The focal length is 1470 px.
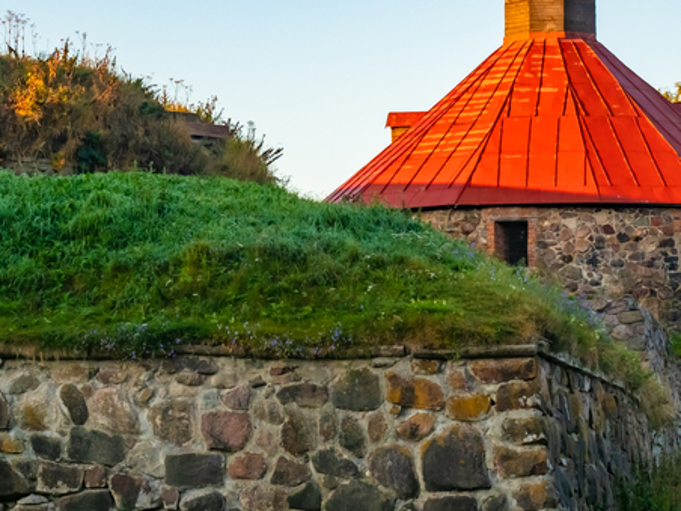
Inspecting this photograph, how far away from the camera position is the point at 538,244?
83.1ft

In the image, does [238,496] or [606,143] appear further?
[606,143]

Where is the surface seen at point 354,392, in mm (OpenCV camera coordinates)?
(87, 873, 9464)

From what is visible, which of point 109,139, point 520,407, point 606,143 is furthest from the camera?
point 606,143

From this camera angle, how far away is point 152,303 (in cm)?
1022

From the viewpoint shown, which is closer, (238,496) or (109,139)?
(238,496)

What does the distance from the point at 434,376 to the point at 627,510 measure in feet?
9.78

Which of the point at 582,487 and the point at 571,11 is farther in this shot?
the point at 571,11

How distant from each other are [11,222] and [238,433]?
3099 mm

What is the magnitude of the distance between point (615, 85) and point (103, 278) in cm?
1925

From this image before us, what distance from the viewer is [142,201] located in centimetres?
1216

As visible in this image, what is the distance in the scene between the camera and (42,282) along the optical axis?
10607 mm

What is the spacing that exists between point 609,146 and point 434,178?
309 cm

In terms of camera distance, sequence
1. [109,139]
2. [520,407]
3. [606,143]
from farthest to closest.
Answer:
[606,143], [109,139], [520,407]

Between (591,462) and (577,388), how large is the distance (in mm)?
548

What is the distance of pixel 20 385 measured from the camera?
9721 millimetres

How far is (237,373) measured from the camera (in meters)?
9.60

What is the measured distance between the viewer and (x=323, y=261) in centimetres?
1045

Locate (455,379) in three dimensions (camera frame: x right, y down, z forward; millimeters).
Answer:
(720, 776, 9412)

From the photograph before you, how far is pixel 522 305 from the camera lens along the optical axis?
32.3 feet

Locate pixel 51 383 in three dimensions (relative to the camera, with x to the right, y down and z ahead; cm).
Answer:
(-193, 86, 973)

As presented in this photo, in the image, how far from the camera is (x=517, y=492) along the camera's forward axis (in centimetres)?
929

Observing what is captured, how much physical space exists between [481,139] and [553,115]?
1433 millimetres
